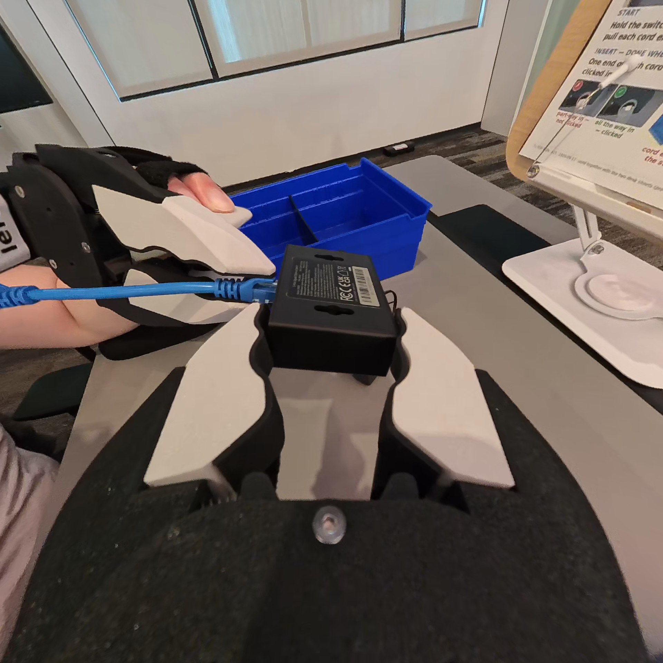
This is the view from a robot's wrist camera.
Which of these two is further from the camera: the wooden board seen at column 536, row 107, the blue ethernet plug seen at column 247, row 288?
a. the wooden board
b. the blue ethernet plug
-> a
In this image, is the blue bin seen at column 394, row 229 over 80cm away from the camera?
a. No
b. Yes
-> a
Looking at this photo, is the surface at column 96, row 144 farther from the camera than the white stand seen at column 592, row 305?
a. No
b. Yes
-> b
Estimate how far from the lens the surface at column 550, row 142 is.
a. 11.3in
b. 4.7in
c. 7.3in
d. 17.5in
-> a
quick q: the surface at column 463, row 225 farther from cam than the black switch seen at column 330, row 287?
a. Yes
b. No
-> a
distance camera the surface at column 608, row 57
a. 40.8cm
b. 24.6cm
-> b
